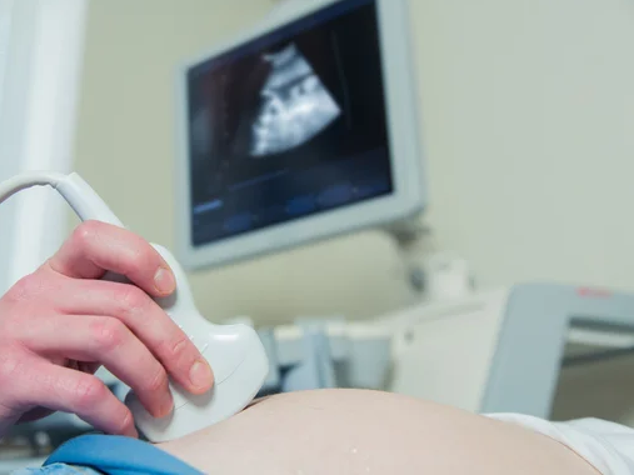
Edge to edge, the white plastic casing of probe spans 65 mm.
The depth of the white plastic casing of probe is 521 mm.
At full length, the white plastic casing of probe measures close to 135 mm.
